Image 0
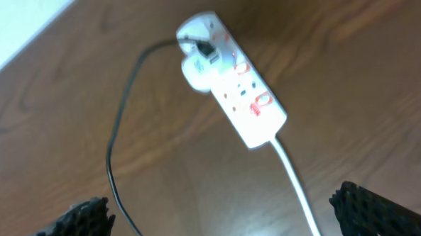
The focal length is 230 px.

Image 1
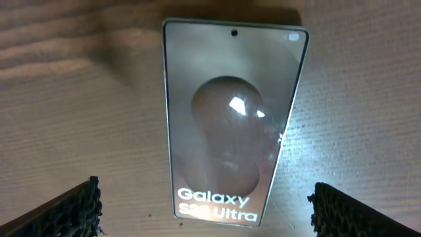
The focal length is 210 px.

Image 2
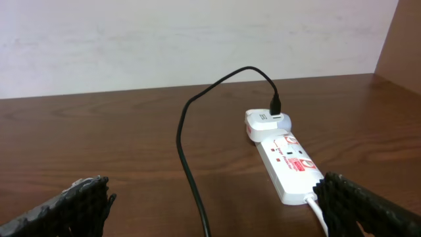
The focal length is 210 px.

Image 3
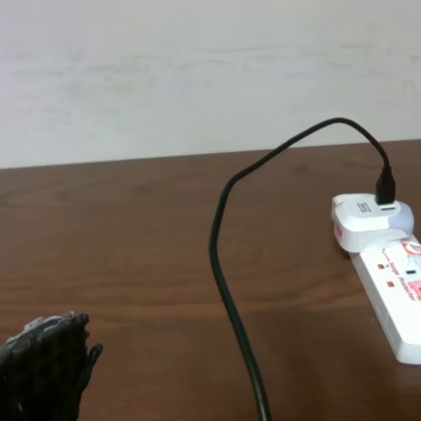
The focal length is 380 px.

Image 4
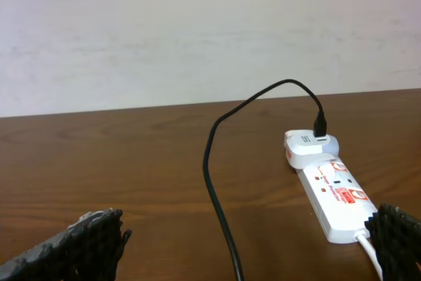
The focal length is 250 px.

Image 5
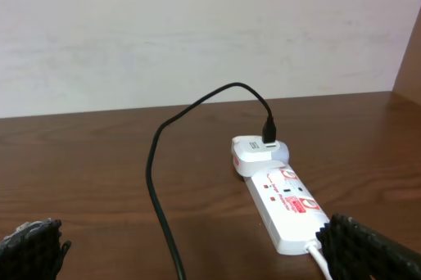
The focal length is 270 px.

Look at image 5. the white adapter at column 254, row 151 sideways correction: 8.7 cm to the right.
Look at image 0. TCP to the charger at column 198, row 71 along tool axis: 22.8 cm.
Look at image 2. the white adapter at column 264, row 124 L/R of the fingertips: Right.
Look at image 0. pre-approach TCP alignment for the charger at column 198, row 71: 2.0 cm to the left / 1.2 cm up.
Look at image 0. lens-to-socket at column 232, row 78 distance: 32.0 cm.
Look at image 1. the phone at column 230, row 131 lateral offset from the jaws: 1.3 cm to the right.
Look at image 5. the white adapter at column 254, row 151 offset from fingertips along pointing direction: 24.1 cm.
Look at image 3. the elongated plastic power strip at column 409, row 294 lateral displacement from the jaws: 11.1 cm to the right.
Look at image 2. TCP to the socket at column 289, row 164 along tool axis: 17.3 cm.
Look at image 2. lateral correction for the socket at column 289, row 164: Right.
